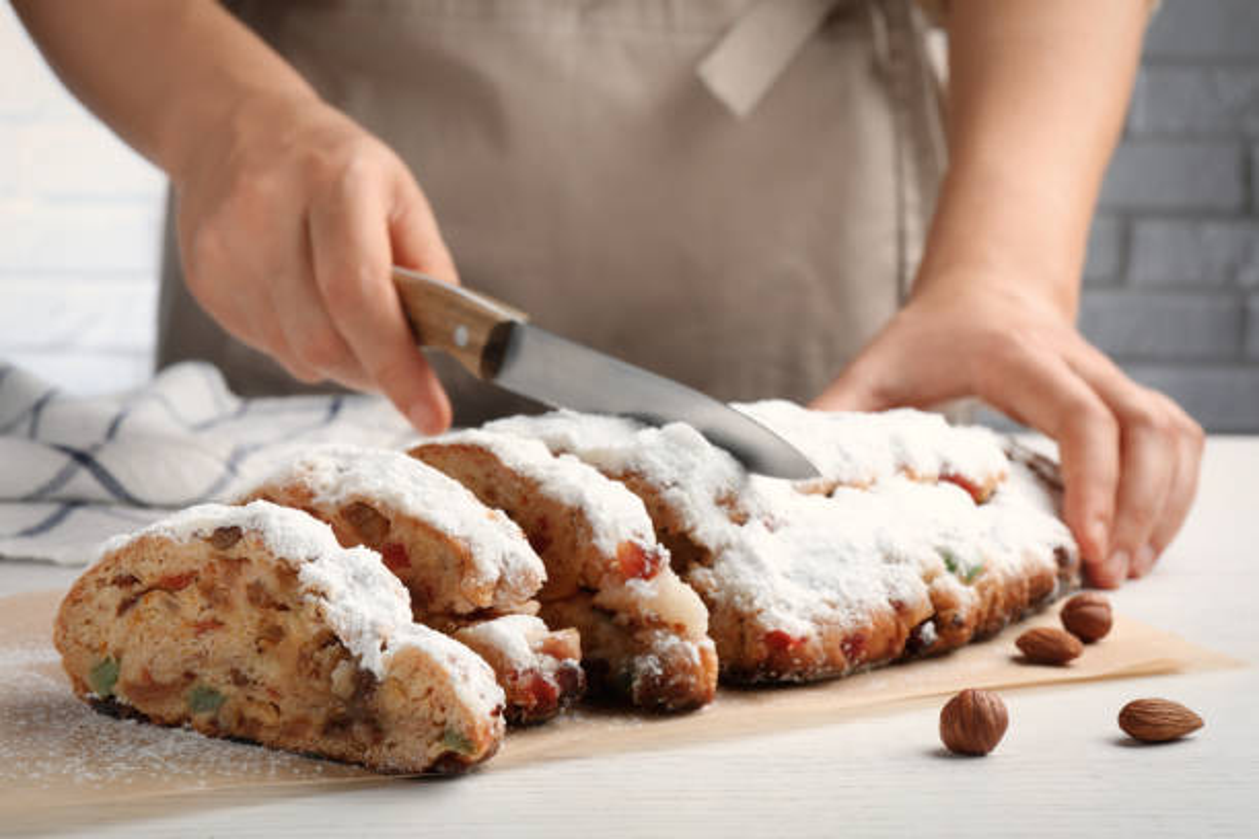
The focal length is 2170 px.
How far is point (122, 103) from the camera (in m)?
0.920
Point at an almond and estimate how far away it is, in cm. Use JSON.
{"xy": [1157, 720], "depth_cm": 57.0}
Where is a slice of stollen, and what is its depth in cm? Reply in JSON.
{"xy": [272, 642], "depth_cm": 56.2}
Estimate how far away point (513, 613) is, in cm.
58.6
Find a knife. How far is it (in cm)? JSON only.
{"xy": [579, 371], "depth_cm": 70.1}
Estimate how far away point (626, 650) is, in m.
0.603
